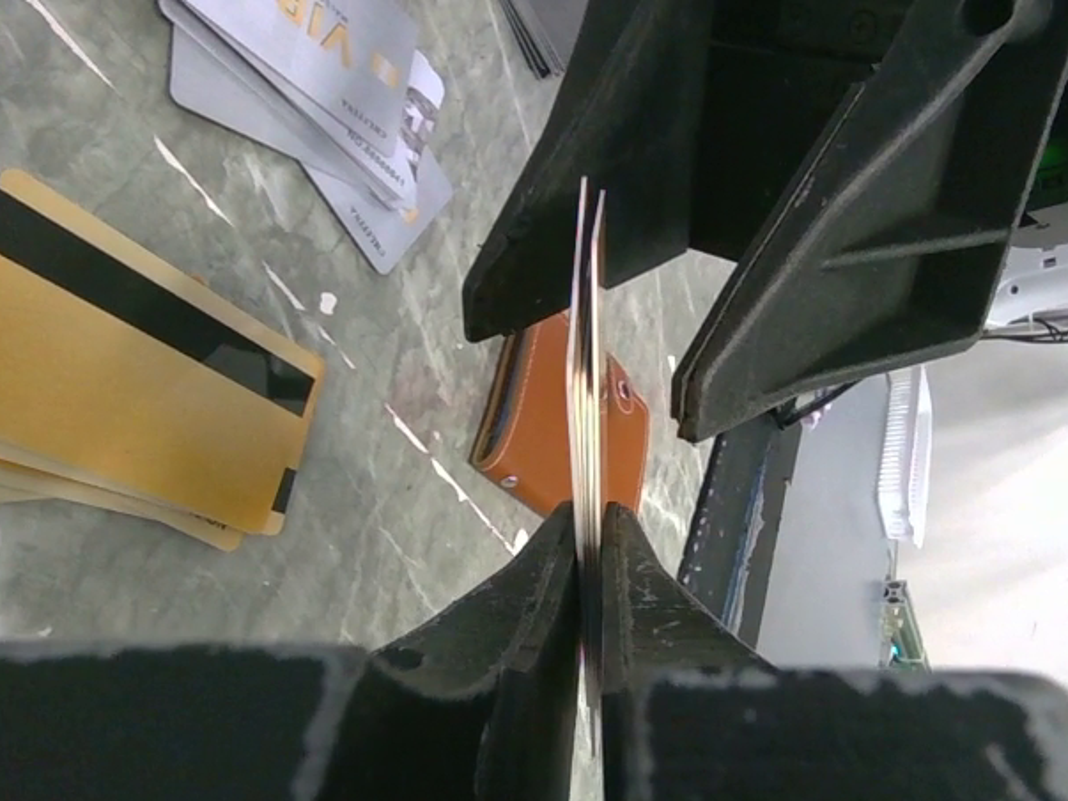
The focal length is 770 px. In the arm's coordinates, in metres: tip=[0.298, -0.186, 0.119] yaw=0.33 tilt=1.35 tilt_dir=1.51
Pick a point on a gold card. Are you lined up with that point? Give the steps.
Gold card: pixel (78, 362)
Where the gripper would land if it went straight down: (258, 539)
Offset right in the image ≈ -0.051 m
Offset up in the image ≈ 0.034 m
Image right, in the arm's axes = (cos(yaw), sin(yaw)) = (cos(0.33), sin(0.33)) = (0.946, 0.324)
Image up, in the arm's axes = (-sin(yaw), cos(yaw)) = (-0.324, 0.946)
Move = offset right × image right + offset up × image up = -0.051 × (0.946, 0.324) + 0.034 × (-0.324, 0.946) = (-0.059, 0.016) m
New position = tip + move = (0.298, -0.186) + (-0.059, 0.016) = (0.239, -0.170) m
Distance to move = √((-0.059)² + 0.016²) = 0.061 m
Lined up (within 0.02 m)? 0.061 ≥ 0.02, so no
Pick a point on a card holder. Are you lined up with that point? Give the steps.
Card holder: pixel (521, 459)
Where the gripper would land if it went straight down: (258, 539)
Offset right in the image ≈ 0.102 m
Offset up in the image ≈ 0.038 m
Image right, in the arm's axes = (cos(yaw), sin(yaw)) = (cos(0.33), sin(0.33)) = (0.946, 0.324)
Image up, in the arm's axes = (-sin(yaw), cos(yaw)) = (-0.324, 0.946)
Move = offset right × image right + offset up × image up = 0.102 × (0.946, 0.324) + 0.038 × (-0.324, 0.946) = (0.084, 0.069) m
New position = tip + move = (0.298, -0.186) + (0.084, 0.069) = (0.382, -0.117) m
Distance to move = √(0.084² + 0.069²) = 0.109 m
Lined up (within 0.02 m)? 0.109 ≥ 0.02, so no
